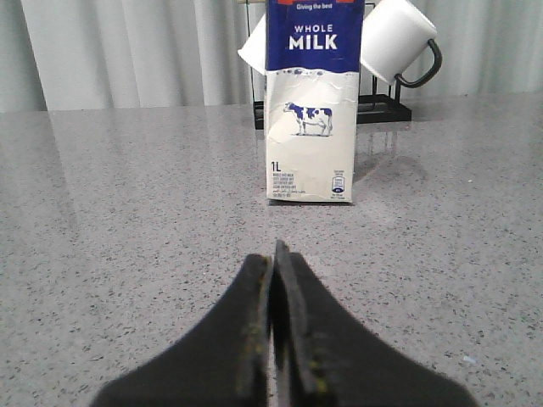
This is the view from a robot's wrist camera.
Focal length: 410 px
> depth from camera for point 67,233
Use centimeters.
33.2 cm.
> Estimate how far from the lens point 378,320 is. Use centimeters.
22.4 cm.
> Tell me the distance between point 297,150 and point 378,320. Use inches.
6.1 in.
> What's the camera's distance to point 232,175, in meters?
0.433 m.
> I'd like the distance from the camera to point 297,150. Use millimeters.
337 mm.
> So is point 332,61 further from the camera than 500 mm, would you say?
No.
